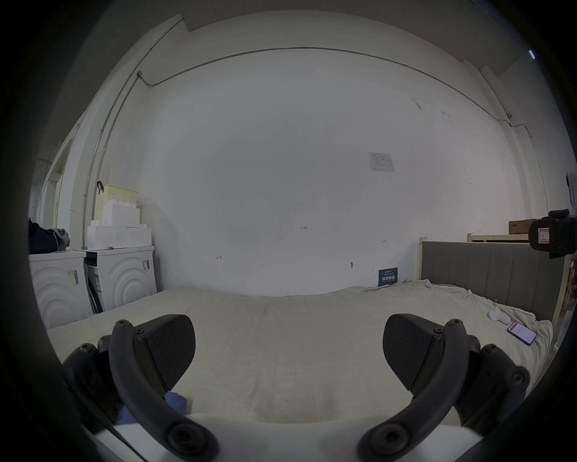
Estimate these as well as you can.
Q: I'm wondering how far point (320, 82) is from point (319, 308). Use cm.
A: I get 188.8 cm.
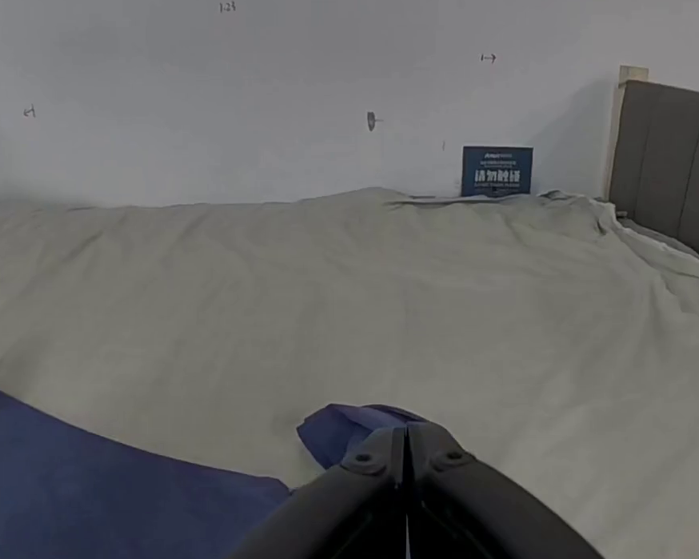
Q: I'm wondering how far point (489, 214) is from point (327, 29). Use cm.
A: I get 55.3 cm.
